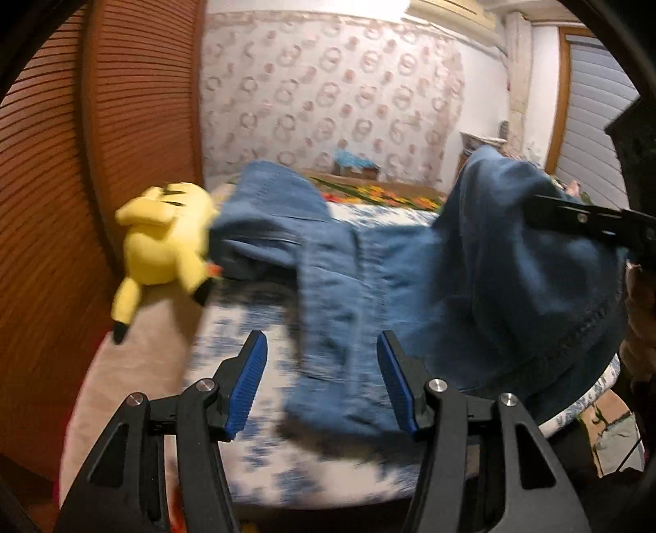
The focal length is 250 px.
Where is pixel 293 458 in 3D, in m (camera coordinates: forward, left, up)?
(0.140, 0.019, -0.125)

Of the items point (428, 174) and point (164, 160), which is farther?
point (428, 174)

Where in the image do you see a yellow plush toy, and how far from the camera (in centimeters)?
(164, 246), 45.7 centimeters

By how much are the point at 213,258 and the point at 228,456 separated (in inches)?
7.51

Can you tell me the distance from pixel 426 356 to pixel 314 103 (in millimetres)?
2024

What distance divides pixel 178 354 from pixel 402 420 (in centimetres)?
47.7

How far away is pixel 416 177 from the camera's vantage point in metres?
2.022

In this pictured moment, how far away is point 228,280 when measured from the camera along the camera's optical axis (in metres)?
0.278

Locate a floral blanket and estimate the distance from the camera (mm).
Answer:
(390, 197), 1277 mm

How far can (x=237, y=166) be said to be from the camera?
190.9 centimetres

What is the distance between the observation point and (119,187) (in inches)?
20.23

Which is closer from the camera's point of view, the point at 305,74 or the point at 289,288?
the point at 289,288

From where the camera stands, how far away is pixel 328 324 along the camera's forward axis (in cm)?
19.1

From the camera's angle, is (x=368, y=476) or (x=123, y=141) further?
(x=123, y=141)

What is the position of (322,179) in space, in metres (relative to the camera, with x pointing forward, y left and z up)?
(1.352, -0.007, 0.538)

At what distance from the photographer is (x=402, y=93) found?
1.574m

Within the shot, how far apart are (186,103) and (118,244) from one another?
2.277 feet

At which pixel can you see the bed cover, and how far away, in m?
[246, 451], 0.140 m

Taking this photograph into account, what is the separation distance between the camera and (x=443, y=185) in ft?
6.887

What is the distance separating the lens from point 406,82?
1.510 metres
